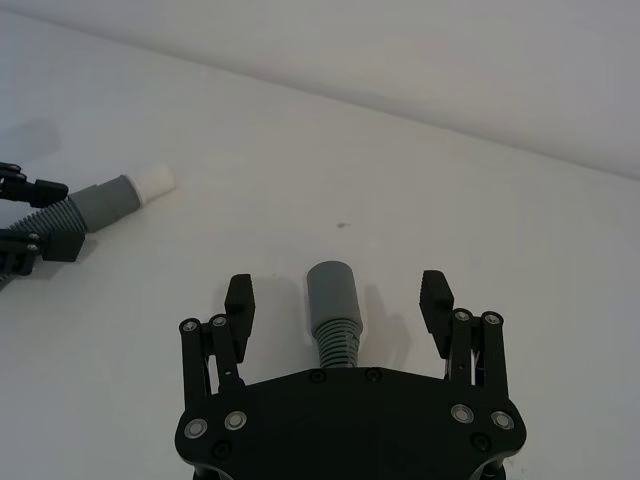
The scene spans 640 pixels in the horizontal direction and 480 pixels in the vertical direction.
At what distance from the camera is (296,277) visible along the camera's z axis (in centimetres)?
26.8

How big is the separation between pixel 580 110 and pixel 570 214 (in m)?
0.101

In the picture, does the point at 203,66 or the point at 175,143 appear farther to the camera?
the point at 203,66

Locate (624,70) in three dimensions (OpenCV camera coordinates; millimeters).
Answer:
(243, -136, 313)

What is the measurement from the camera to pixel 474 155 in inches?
14.01

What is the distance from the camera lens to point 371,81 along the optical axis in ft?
1.297

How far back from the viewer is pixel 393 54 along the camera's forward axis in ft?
1.213

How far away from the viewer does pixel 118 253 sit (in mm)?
270

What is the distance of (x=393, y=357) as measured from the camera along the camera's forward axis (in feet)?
0.770

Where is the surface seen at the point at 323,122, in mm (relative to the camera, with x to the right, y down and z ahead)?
(1, -112, 374)

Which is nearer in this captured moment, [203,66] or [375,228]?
[375,228]

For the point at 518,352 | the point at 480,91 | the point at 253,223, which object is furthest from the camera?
the point at 480,91

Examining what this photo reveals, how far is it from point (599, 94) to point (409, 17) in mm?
175

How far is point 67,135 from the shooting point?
0.341 meters

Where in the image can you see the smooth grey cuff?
(331, 289)

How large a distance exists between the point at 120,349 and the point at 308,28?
325mm

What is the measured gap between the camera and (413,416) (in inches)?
4.06

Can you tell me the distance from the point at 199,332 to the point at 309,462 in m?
0.073
